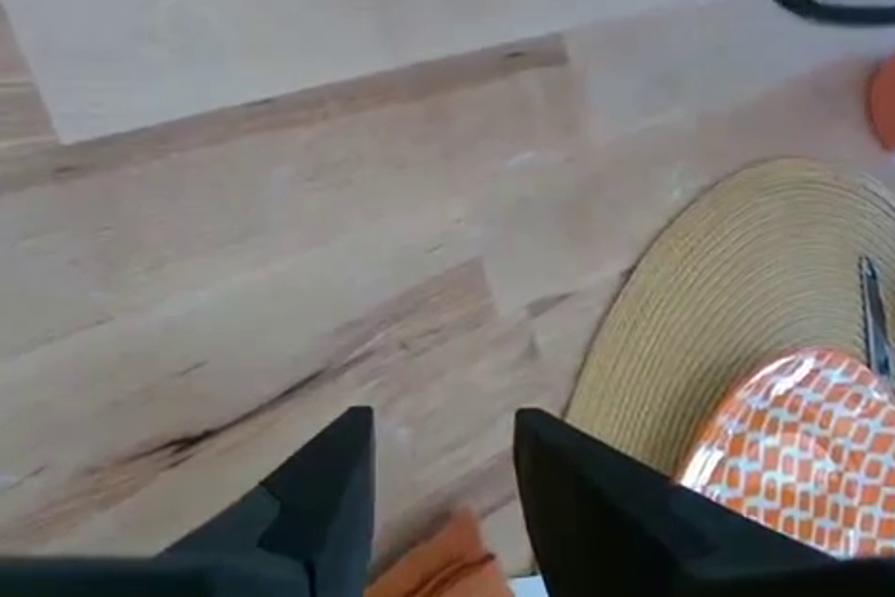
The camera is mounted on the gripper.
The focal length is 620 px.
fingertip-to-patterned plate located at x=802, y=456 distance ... 247 millimeters
